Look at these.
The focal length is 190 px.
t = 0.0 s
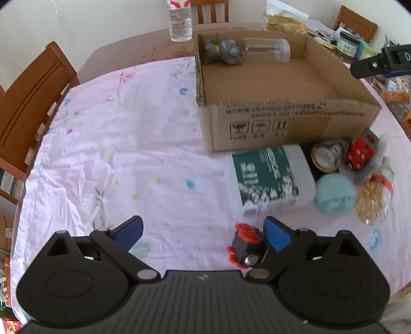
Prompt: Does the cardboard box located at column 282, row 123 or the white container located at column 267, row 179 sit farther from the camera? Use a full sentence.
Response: Between the white container located at column 267, row 179 and the cardboard box located at column 282, row 123, the one that lies farther from the camera is the cardboard box.

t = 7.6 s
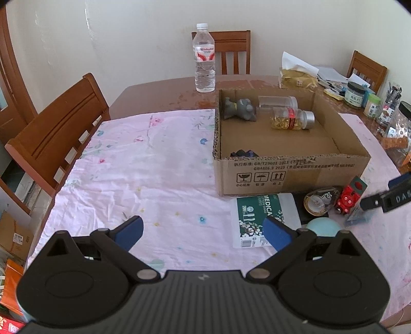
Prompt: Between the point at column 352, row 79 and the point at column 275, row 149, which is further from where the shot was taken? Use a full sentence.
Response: Out of the point at column 275, row 149 and the point at column 352, row 79, the one further from the camera is the point at column 352, row 79.

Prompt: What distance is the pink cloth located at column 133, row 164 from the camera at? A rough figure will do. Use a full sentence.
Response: The camera's distance to the pink cloth located at column 133, row 164 comes out to 348 mm.

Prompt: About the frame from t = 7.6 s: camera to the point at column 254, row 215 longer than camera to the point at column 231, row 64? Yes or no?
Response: no

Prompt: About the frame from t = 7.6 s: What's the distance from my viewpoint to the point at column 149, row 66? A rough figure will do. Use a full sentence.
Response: The point at column 149, row 66 lies at roughly 1188 mm from the camera.

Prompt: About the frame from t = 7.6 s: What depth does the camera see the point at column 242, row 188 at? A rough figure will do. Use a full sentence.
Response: The estimated depth of the point at column 242, row 188 from the camera is 272 mm.

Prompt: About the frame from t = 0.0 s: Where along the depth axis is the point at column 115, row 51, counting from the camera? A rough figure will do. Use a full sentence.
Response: The point at column 115, row 51 appears at a camera distance of 459 mm.

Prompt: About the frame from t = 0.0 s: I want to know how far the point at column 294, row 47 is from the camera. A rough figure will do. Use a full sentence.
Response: The distance between the lens and the point at column 294, row 47 is 316 mm.

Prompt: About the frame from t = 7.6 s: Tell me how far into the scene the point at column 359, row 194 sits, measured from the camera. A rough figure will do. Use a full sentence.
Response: The camera's distance to the point at column 359, row 194 comes out to 207 mm.

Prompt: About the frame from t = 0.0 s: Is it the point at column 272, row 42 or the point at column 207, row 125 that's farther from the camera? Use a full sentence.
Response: Of the point at column 272, row 42 and the point at column 207, row 125, the more distant from the viewpoint is the point at column 272, row 42.

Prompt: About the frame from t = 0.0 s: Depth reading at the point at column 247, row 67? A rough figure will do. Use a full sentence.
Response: Relative to the camera, the point at column 247, row 67 sits at a depth of 313 mm.

